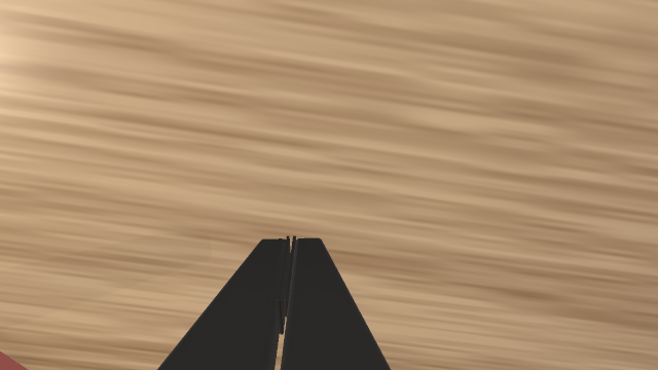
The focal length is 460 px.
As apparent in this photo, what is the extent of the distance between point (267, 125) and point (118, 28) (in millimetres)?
38

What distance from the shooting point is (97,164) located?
116 millimetres

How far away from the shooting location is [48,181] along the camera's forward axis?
0.389 ft

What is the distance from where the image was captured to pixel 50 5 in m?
0.10

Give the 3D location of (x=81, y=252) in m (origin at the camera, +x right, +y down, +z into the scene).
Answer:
(-0.069, 0.019, 0.129)

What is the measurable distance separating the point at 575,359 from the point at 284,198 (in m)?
0.10

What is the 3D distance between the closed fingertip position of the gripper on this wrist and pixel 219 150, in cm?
3.1

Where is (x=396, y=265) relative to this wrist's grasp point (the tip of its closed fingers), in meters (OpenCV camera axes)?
(0.027, 0.007, 0.022)

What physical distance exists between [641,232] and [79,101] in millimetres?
146

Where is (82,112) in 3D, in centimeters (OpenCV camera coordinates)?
(-5.9, -1.7, 11.0)

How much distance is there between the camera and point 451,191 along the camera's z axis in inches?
4.65

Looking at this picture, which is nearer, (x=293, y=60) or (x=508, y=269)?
(x=293, y=60)

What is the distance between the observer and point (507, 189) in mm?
118

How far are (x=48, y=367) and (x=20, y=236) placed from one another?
1.99 inches

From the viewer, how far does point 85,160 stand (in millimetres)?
116

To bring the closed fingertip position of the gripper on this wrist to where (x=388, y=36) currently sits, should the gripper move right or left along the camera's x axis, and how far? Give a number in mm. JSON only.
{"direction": "right", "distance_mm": 21}

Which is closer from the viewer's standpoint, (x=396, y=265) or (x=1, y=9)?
(x=1, y=9)

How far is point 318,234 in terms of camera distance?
0.409ft

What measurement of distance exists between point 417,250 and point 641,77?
6.6cm

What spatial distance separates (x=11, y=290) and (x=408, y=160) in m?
0.12

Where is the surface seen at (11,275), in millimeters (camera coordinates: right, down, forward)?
(-91, 26, 133)

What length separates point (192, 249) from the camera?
12.7 centimetres

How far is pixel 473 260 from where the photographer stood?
0.419 ft
